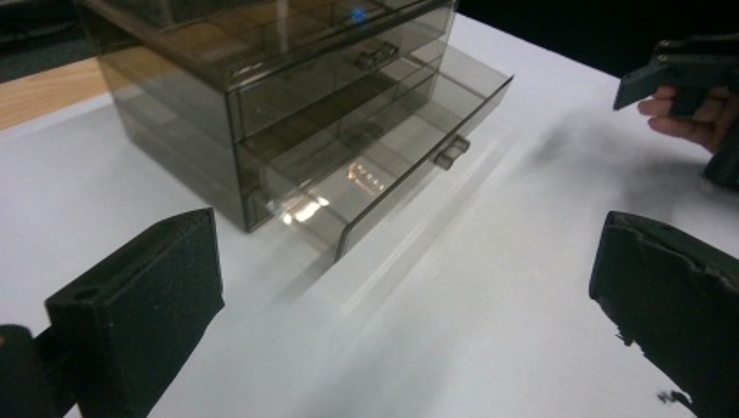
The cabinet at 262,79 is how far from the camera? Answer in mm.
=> 185 millimeters
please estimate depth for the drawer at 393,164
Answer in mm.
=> 315 millimeters
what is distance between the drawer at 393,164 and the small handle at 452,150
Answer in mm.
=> 65 millimeters
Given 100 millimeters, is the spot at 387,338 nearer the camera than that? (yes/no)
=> no
